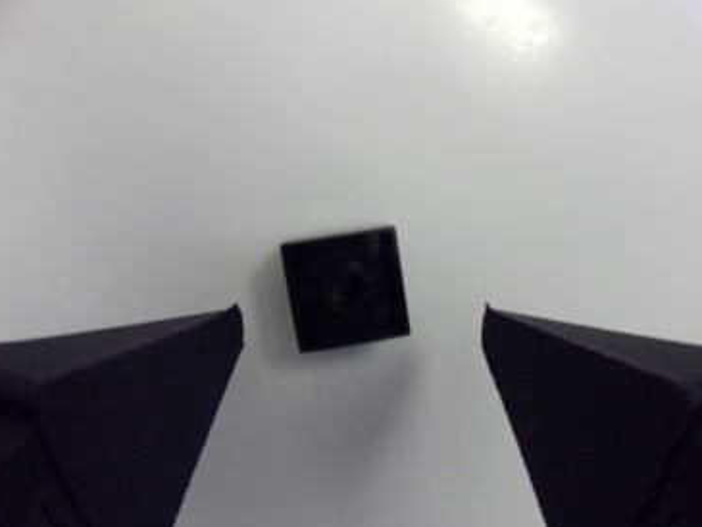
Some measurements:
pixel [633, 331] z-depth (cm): 14.9
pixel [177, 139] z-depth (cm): 13.2
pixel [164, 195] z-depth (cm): 13.4
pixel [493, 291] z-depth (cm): 14.3
